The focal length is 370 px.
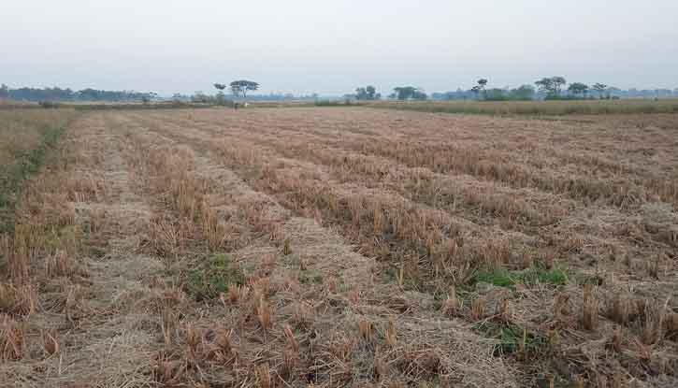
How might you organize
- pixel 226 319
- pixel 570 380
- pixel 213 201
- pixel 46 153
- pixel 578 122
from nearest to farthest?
pixel 570 380
pixel 226 319
pixel 213 201
pixel 46 153
pixel 578 122

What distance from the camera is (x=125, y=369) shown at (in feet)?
8.16

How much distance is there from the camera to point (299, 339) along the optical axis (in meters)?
2.86

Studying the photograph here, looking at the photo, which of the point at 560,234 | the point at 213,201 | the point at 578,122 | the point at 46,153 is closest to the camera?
the point at 560,234

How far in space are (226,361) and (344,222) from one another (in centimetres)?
312

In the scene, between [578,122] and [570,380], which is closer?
[570,380]

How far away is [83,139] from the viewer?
15469 millimetres

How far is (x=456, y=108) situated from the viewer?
41.5 metres

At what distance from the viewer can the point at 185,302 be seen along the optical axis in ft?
11.0

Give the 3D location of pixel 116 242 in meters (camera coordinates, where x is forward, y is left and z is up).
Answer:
(4.74, 2.88, -0.63)

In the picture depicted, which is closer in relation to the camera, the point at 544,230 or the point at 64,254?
the point at 64,254

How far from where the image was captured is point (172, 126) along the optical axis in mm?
21938

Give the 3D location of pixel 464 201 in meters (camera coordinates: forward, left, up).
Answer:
(6.38, -2.18, -0.13)

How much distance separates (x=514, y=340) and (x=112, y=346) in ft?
9.92

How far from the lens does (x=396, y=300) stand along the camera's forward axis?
11.1 ft

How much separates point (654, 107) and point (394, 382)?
41.5 meters

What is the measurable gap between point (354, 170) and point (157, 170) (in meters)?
4.87

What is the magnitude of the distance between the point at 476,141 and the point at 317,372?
1252 cm

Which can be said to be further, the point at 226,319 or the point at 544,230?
the point at 544,230

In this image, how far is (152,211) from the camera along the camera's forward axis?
19.5ft

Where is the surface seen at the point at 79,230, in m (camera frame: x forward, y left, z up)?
(4.95, 3.51, -0.49)

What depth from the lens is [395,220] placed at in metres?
5.18

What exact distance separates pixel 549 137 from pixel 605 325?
13.3 m
